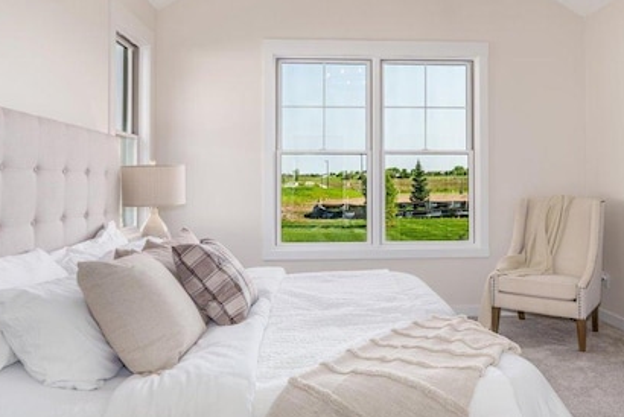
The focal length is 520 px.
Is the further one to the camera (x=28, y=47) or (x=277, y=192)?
(x=277, y=192)

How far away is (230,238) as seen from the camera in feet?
14.4

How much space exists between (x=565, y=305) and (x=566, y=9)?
254 centimetres

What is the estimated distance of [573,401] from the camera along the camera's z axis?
8.87 feet

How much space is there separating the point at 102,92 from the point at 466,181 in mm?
2949

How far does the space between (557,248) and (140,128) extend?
3.35 m

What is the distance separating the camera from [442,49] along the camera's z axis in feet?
14.1

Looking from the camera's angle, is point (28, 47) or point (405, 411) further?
point (28, 47)

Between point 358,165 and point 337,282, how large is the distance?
6.02 feet

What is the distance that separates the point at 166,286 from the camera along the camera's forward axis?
1.80m

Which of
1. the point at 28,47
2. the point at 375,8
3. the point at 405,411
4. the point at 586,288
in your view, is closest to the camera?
the point at 405,411

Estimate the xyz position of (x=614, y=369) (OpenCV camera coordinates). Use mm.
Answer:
(1850, 981, 3134)

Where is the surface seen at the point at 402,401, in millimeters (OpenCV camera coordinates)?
(243, 511, 1398)

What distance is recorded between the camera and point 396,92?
4.45 meters

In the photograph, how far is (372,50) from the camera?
4.30m

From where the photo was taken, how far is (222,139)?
14.3ft

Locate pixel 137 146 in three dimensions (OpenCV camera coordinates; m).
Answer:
(-1.33, -0.48, 4.09)

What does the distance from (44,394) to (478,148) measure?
372 cm

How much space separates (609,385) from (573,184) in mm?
1990

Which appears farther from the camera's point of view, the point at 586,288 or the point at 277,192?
the point at 277,192

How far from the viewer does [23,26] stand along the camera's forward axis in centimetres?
242

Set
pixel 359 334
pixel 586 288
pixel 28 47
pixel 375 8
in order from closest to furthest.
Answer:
1. pixel 359 334
2. pixel 28 47
3. pixel 586 288
4. pixel 375 8

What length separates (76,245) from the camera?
2496mm
